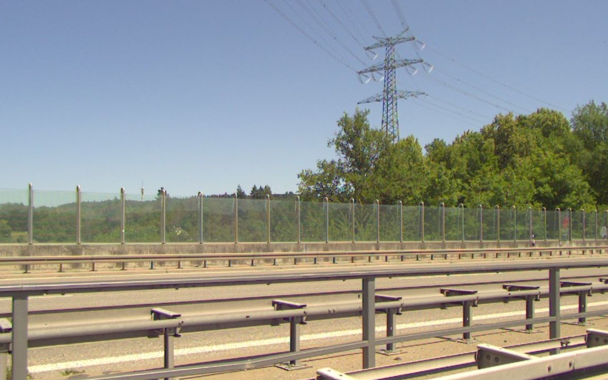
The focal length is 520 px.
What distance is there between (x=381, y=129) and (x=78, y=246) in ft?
160

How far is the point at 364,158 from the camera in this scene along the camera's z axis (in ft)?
213

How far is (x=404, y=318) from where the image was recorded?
9097 millimetres

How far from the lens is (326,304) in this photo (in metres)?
5.52

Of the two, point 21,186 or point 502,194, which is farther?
point 502,194

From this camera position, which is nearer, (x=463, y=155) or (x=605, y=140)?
(x=605, y=140)

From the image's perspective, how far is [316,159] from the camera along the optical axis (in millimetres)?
61514

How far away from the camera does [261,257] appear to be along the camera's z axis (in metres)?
27.7

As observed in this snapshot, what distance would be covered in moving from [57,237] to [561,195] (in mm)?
44807

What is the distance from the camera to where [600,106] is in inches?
2188

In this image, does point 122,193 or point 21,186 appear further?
point 122,193

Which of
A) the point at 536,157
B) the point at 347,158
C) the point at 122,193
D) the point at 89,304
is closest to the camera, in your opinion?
the point at 89,304

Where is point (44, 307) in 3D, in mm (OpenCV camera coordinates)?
(-5066, 2205, 9614)

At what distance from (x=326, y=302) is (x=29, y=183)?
63.0ft

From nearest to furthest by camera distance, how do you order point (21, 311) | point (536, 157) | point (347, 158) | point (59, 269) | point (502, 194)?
1. point (21, 311)
2. point (59, 269)
3. point (502, 194)
4. point (536, 157)
5. point (347, 158)

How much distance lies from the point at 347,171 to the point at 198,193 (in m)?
34.9

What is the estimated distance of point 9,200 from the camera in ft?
67.1

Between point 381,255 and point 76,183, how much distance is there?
61.5ft

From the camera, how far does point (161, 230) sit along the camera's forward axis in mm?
24332

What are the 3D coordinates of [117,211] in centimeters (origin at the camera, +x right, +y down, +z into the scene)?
(-855, 94, 2321)

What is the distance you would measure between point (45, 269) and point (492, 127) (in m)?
58.1

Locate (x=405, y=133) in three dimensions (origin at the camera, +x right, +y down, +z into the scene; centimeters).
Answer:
(1325, -716, 7224)

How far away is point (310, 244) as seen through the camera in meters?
29.7
